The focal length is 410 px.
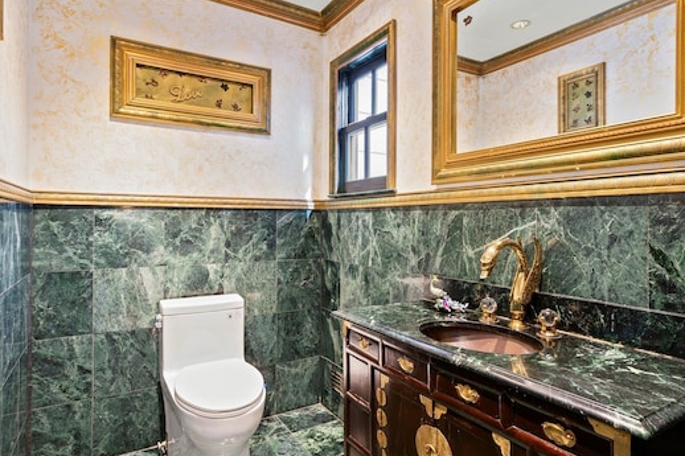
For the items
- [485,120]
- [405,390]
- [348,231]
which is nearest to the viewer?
[405,390]

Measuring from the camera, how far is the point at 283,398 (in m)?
2.87

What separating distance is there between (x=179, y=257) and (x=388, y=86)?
1.64 metres

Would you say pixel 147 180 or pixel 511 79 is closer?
pixel 511 79

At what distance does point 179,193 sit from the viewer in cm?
255

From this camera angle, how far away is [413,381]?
143 cm

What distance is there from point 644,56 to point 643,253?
0.61 metres

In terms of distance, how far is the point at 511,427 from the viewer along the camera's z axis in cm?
108

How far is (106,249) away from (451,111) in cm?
204

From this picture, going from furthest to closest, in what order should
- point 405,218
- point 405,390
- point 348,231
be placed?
1. point 348,231
2. point 405,218
3. point 405,390

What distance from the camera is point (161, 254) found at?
98.0 inches

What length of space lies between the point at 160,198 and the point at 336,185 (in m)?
1.13

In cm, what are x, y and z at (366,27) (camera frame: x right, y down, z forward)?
(15, -126, 253)

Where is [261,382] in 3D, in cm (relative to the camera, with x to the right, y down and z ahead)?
(-41, 78, 206)

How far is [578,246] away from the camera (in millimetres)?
1410

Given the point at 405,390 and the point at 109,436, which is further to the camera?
the point at 109,436

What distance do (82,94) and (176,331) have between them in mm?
1435

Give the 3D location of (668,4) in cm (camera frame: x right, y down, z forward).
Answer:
(96, -66, 117)

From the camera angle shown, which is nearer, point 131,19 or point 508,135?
point 508,135

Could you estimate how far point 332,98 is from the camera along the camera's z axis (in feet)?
9.58

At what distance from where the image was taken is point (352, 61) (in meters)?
2.71

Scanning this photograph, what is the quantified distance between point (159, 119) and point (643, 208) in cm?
247

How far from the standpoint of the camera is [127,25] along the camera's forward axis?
2407 millimetres
